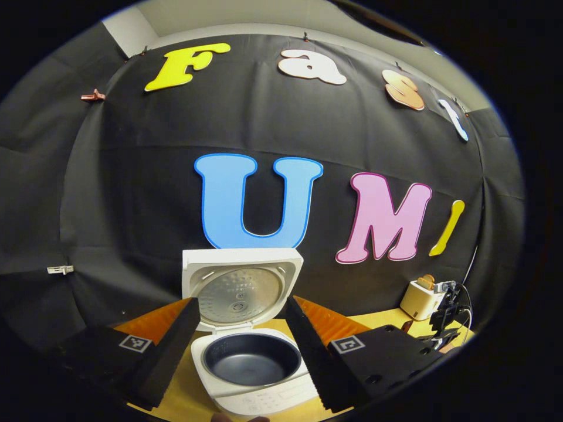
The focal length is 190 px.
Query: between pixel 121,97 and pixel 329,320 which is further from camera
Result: My answer is pixel 121,97.
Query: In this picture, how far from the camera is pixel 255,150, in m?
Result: That's 0.457 m.
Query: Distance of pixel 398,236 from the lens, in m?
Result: I'd say 0.534 m.
